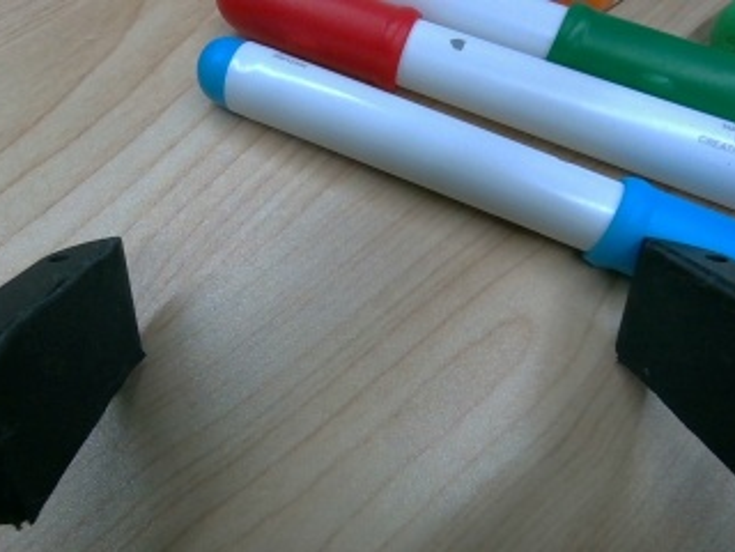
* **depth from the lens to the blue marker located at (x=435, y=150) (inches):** 3.9
